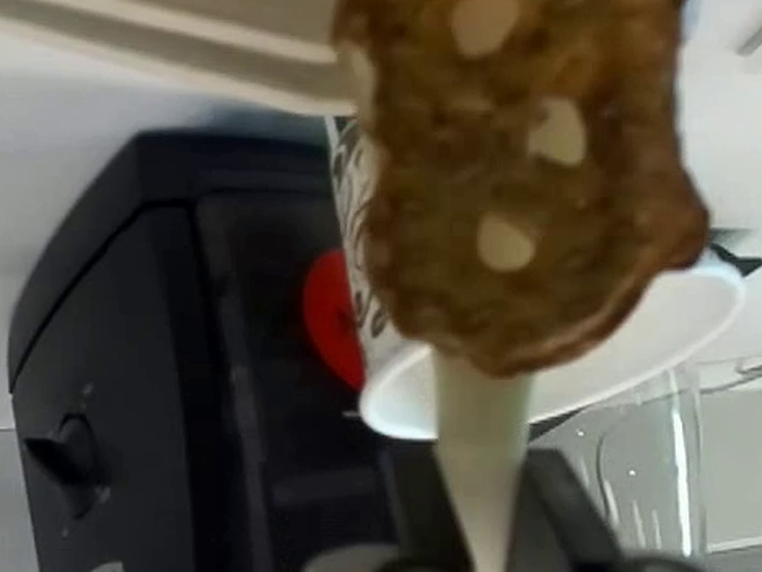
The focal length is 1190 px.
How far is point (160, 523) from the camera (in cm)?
32.9
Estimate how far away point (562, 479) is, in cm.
15.4
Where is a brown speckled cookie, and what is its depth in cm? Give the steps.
Pixel: (507, 4)
Endpoints: (364, 127), (673, 105)
Apparent span = √((673 - 364)² + (127 - 105)²) = 310 px
Actual span ≈ 3.5 cm
Distance = focal length · actual span / apparent span = 1190 · 3.5 / 310 = 13.4 cm
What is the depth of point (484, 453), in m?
0.16
